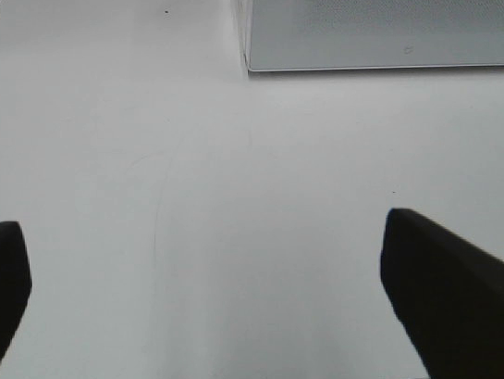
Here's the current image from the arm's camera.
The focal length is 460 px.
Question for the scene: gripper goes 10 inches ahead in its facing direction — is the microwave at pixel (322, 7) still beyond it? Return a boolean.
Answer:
True
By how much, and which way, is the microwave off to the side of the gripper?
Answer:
5 inches to the right
